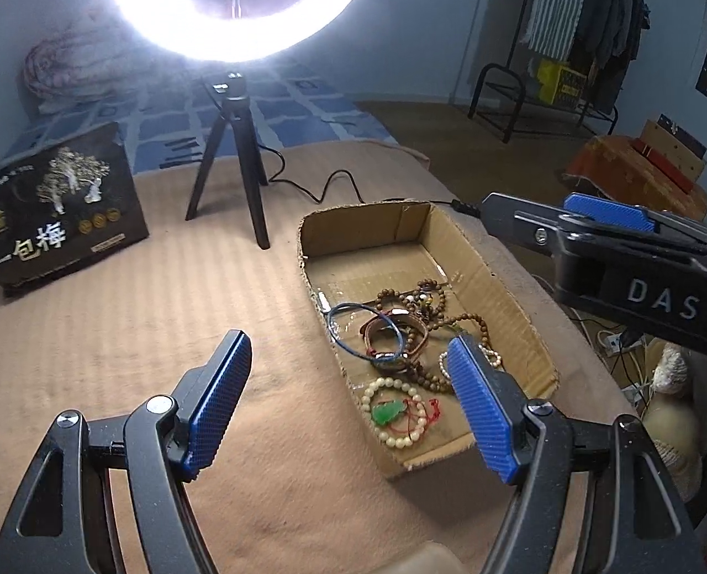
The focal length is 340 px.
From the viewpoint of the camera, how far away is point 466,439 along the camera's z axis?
256 mm

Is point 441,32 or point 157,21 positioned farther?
point 441,32

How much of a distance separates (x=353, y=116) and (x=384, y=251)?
48.0 cm

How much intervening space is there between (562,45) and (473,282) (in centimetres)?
204.0

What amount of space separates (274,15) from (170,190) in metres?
0.306

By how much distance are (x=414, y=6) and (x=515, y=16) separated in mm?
803

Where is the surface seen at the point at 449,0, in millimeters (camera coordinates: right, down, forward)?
(564, -1588, 1350)

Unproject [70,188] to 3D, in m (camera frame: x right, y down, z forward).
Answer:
(-0.323, -0.101, 0.276)

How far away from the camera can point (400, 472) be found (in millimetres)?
213

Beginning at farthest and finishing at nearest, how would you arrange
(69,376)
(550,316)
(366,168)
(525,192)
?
(525,192), (366,168), (550,316), (69,376)

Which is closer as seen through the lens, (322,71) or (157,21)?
(157,21)

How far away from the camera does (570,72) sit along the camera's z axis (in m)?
1.463

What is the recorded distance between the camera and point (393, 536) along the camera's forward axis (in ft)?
0.706

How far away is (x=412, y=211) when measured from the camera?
0.395 meters

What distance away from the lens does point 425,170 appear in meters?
0.587

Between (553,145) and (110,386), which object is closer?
(110,386)

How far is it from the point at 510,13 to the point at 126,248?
2.419 metres

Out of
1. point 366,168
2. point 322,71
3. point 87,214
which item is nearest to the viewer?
point 87,214

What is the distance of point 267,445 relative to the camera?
25.2 centimetres

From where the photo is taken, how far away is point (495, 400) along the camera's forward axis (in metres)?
0.083

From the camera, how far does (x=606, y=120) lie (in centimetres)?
198.6

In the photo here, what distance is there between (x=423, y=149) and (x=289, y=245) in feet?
3.946

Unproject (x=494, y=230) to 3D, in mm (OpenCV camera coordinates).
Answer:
(60, -23, 135)
